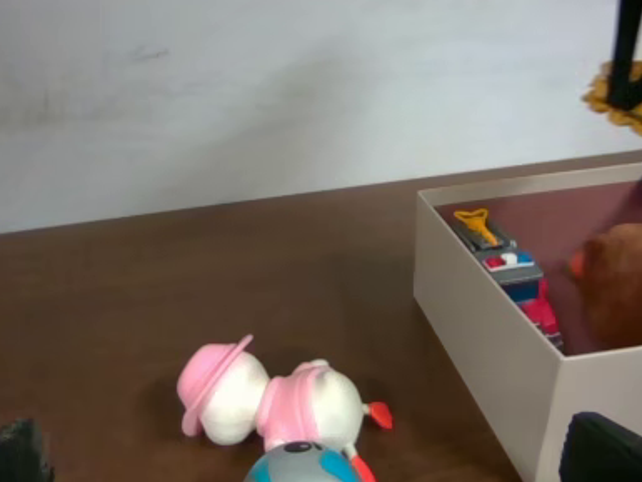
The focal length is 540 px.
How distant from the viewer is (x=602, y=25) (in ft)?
2.06

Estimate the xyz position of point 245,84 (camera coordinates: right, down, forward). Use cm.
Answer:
(-8.0, -16.6, 57.7)

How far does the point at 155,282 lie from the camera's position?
48.3 cm

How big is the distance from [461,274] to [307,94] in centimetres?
33.3

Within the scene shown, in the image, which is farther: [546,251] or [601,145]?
[601,145]

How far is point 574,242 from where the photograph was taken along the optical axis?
1.347 ft

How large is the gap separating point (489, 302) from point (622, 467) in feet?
0.73

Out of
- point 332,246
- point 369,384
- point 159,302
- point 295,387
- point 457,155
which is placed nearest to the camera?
point 295,387

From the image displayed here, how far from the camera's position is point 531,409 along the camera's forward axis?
26.2 cm

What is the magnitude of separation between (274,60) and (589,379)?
0.45 m

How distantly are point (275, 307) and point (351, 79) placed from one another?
0.29 m

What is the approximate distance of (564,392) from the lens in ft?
0.79

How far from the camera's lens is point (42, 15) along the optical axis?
0.51 m

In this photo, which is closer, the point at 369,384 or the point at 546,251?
the point at 369,384

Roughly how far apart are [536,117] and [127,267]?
501 millimetres

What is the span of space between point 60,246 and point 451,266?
0.41 meters

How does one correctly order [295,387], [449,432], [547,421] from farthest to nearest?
[449,432], [295,387], [547,421]

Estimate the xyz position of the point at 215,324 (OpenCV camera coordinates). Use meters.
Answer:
(-0.083, 0.066, 0.423)

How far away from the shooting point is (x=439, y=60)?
1.995ft

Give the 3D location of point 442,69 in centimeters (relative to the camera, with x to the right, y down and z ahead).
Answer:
(13.6, -19.2, 61.3)

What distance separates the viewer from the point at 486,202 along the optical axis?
408mm

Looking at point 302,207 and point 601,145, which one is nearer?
point 302,207

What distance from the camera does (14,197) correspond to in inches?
22.86
